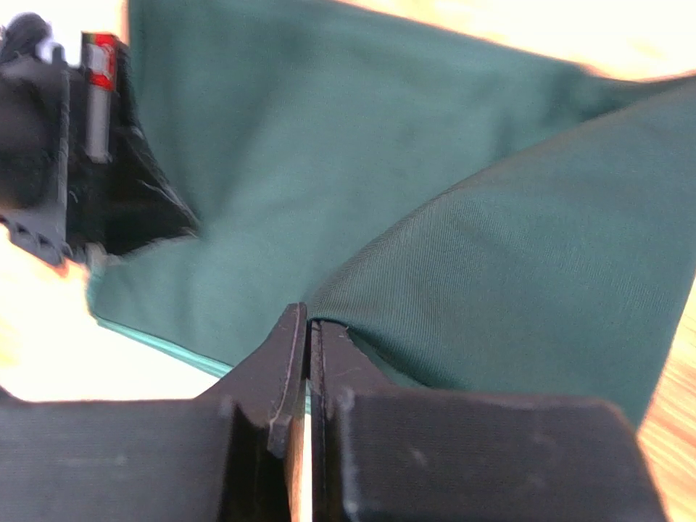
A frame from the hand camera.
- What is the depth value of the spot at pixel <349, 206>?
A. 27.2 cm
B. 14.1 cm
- A.
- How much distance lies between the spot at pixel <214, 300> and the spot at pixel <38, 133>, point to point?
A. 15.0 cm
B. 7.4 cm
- A.
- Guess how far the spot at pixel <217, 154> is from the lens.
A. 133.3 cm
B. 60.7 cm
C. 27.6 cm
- C.
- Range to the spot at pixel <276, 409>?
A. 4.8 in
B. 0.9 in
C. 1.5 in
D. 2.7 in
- D.
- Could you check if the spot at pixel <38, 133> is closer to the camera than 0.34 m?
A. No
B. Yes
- B.
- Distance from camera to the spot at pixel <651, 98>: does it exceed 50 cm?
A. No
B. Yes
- A.
